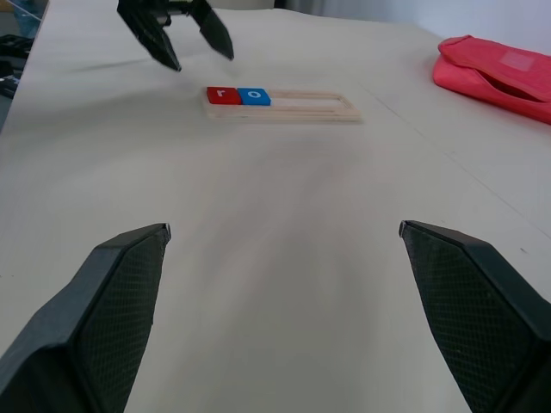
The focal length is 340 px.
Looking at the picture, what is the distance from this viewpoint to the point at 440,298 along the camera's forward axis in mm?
81

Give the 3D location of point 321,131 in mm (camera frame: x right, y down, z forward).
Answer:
(52, -77, 349)

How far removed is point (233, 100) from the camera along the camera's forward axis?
0.36 meters

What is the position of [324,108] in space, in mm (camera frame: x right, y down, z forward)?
(61, -111, 387)

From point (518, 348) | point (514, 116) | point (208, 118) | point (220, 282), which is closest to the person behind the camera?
point (518, 348)

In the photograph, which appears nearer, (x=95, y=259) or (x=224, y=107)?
(x=95, y=259)

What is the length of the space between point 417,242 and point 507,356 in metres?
0.04

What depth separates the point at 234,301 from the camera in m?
0.18

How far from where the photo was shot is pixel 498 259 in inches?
2.75

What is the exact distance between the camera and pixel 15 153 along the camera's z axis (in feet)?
0.83

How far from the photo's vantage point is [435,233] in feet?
0.28

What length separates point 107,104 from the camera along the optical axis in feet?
1.06

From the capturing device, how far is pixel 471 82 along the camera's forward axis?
0.49 meters

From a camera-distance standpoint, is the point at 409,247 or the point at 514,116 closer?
the point at 409,247

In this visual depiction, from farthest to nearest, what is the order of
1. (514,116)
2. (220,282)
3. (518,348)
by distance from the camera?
(514,116), (220,282), (518,348)

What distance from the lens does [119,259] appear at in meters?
0.07

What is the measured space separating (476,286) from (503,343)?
0.036 ft

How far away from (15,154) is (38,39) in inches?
10.57

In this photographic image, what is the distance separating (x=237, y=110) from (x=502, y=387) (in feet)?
1.07

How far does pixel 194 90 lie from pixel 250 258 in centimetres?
23.8

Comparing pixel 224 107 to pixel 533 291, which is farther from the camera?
pixel 224 107

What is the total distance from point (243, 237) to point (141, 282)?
5.35 inches

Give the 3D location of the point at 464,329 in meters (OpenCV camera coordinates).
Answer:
(0.041, 0.026, 0.071)
